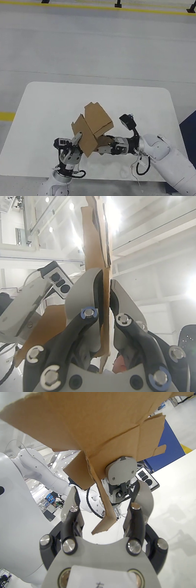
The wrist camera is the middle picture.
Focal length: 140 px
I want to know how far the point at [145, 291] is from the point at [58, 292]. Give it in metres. That's roughly 5.24 m.
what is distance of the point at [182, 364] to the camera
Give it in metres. Maybe 0.07 m.
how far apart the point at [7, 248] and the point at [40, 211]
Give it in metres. Close to 1.98 m.
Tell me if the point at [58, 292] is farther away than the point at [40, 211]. No
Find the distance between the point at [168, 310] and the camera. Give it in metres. Its depth is about 4.51 m.
